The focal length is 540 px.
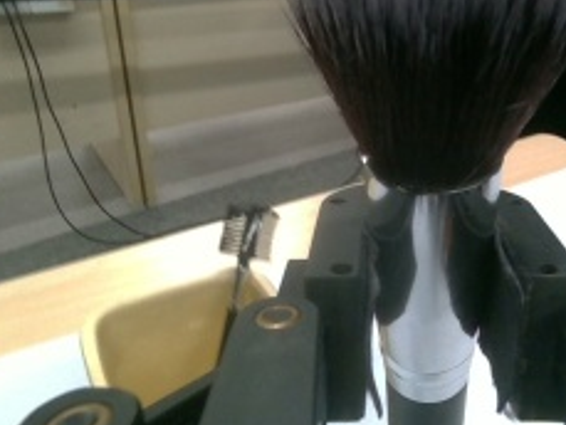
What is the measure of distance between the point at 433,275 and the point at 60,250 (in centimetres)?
153.5

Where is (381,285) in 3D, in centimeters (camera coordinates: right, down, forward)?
(1.7, 1.2, 9.0)

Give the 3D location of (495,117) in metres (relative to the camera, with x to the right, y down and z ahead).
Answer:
(0.029, -0.013, 0.070)

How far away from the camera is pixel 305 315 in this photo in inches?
2.84

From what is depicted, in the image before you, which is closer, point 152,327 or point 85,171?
point 152,327

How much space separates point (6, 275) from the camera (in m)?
1.44

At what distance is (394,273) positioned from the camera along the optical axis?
8.7 cm

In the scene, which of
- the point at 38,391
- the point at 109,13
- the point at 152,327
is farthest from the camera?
the point at 109,13

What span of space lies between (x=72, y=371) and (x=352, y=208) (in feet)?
0.99

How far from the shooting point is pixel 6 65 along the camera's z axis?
1253 mm

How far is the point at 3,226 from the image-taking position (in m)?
1.49

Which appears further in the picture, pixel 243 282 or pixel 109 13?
pixel 109 13

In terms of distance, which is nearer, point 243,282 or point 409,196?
point 409,196

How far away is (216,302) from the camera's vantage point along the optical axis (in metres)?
0.27

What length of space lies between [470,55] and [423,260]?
0.110ft

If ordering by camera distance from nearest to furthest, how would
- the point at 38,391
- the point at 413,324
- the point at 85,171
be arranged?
1. the point at 413,324
2. the point at 38,391
3. the point at 85,171

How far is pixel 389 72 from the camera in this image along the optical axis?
0.07 meters

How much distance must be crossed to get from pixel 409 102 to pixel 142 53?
1444mm

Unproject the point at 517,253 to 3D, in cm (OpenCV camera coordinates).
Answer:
(3.5, 0.6, 7.6)

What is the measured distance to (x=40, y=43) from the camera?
1267 mm

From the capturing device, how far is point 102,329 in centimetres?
23.9

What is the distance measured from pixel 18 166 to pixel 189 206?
45.5cm
